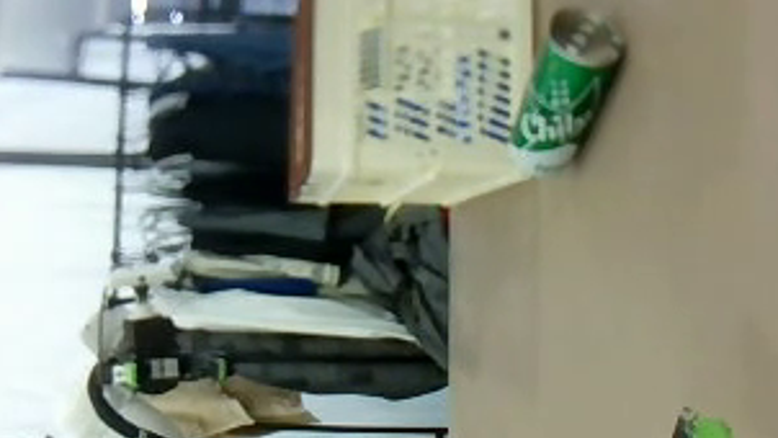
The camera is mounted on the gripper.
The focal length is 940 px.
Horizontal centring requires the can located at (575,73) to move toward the left.
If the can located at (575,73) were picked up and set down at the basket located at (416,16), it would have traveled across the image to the left.
